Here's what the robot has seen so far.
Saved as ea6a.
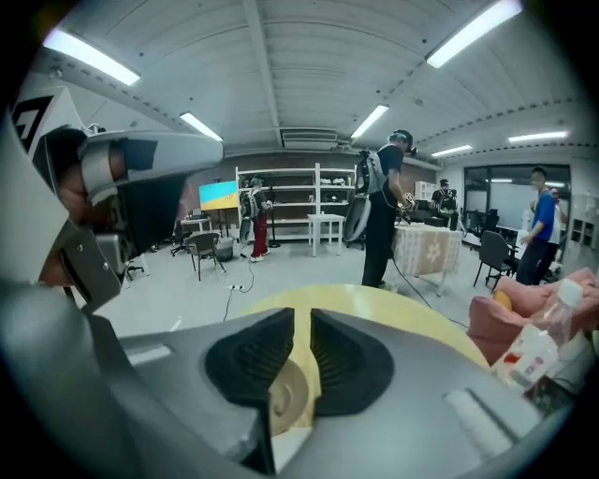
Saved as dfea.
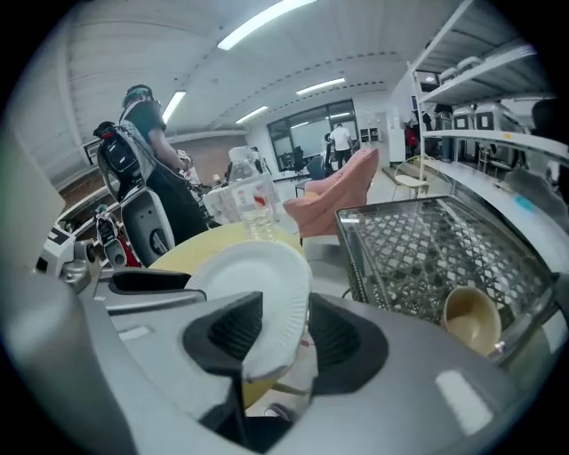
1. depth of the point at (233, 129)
4.91m
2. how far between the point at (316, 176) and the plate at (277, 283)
2.39m
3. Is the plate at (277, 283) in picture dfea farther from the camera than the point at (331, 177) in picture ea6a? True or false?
False
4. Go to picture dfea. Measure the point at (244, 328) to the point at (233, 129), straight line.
6.94m
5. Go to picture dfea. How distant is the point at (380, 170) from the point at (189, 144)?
6.72m
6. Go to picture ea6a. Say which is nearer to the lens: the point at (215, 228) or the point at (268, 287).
The point at (268, 287)
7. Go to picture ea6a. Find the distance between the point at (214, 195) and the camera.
3.95m
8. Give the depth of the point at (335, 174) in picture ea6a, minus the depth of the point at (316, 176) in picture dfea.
1.59m
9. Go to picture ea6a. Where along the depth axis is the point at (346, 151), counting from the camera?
3.87m
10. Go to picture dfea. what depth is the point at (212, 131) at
4.12m
